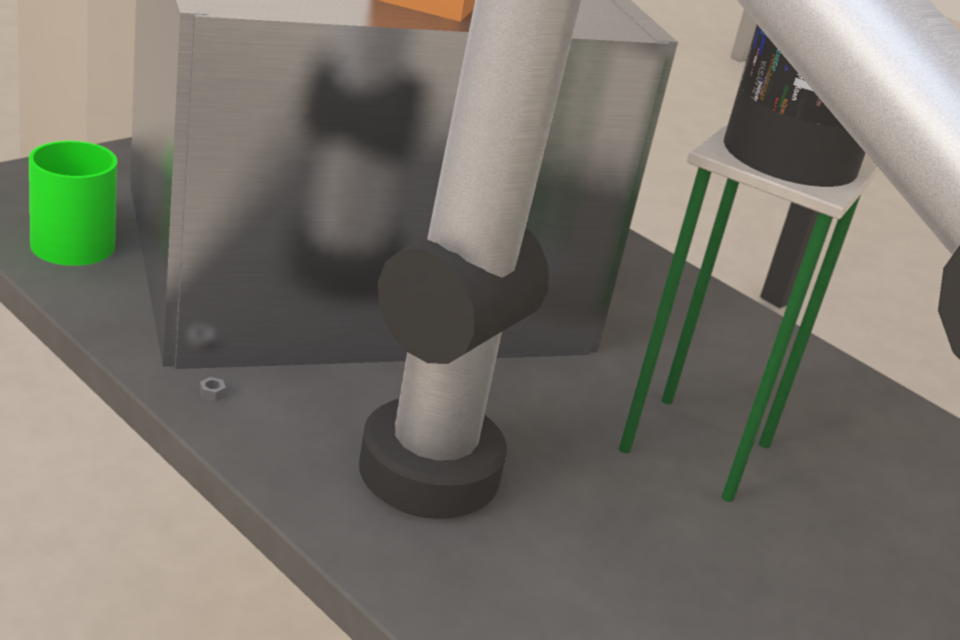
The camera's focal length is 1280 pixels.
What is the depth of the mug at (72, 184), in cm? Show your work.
Real size ≈ 10.1 cm
Edge pixels: (72, 141), (72, 265)
Size in the image = 265 − 141 = 124 px
Distance from the camera = focal length × real size / size in the image = 1280 × 10.1 / 124 = 104.3 cm
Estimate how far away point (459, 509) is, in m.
0.825
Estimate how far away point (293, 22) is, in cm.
80.5
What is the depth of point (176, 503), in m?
1.986
